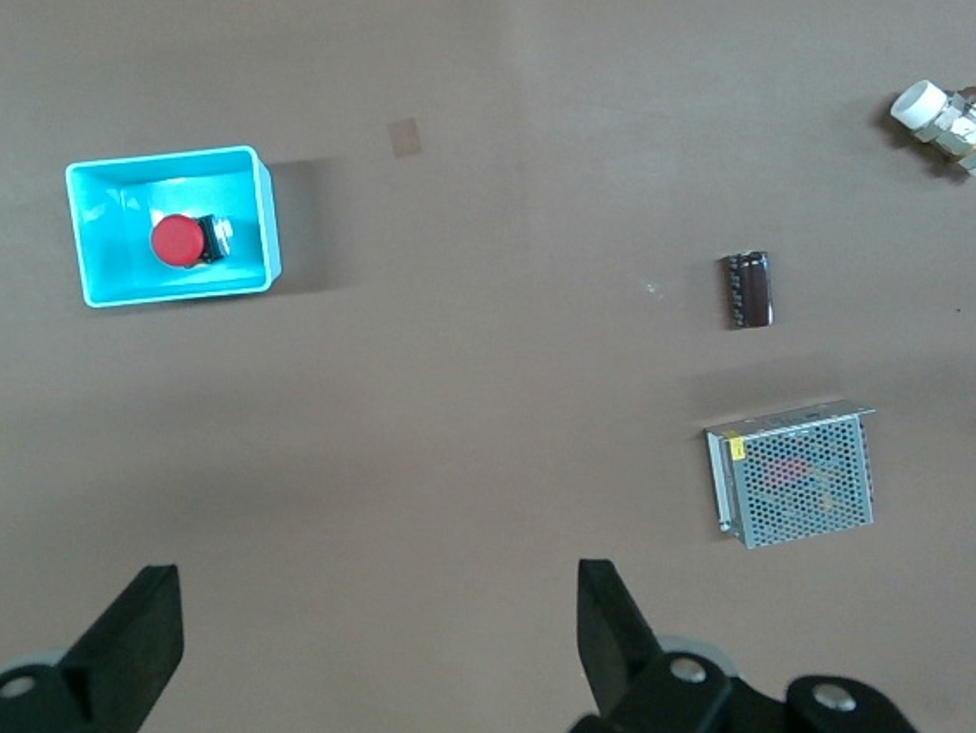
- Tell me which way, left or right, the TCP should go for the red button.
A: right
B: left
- B
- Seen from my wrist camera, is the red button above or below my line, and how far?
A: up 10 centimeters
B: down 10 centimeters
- A
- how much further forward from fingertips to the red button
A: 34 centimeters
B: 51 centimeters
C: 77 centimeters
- A
